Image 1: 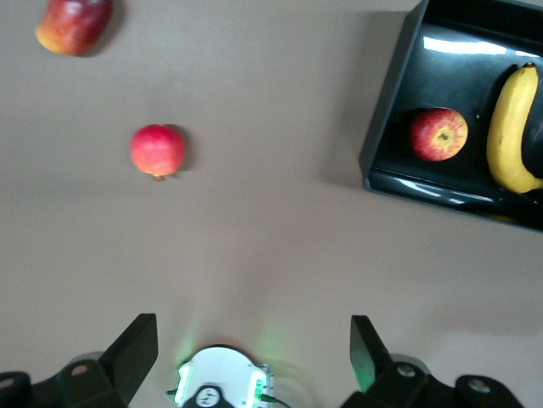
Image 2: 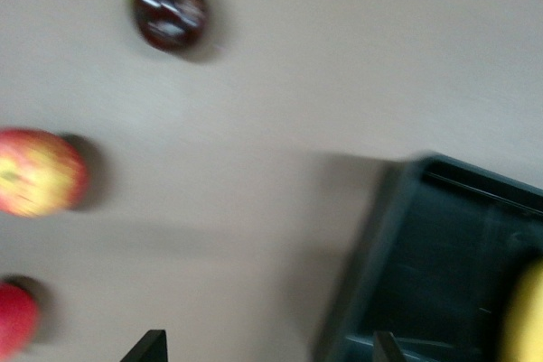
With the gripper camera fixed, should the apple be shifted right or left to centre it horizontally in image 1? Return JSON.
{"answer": "left"}
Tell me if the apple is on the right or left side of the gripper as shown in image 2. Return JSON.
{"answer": "left"}
